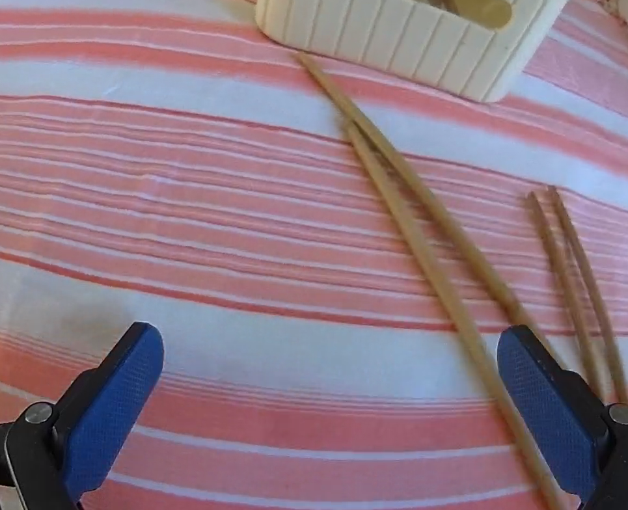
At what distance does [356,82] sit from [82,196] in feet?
0.462

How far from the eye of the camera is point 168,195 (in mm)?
144

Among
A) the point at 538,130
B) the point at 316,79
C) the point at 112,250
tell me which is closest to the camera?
the point at 112,250

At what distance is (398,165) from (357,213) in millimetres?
30

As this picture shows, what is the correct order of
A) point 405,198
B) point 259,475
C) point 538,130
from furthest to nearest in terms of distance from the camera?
point 538,130 → point 405,198 → point 259,475

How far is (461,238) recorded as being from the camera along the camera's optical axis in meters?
0.155

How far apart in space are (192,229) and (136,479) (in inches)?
3.49

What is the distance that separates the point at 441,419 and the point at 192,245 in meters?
0.106

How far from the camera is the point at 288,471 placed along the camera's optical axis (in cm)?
11.1

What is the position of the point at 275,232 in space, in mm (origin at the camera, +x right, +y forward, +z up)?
(-14, 146, 8)

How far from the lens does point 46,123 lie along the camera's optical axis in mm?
147

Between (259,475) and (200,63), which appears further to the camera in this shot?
(200,63)

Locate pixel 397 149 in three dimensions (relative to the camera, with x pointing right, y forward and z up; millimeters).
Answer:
(38, 177, 48)

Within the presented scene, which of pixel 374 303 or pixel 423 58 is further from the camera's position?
pixel 423 58

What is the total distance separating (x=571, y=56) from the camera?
0.907 feet

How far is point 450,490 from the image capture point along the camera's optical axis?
114 mm

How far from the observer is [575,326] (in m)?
0.152

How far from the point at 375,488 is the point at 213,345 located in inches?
2.73

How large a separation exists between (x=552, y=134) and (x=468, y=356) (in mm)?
162

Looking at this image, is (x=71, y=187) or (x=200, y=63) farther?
(x=200, y=63)

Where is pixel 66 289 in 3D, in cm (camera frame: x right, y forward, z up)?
(-8.6, 12.0, -1.4)

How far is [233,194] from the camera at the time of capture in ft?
0.492

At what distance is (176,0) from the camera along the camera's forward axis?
200 mm
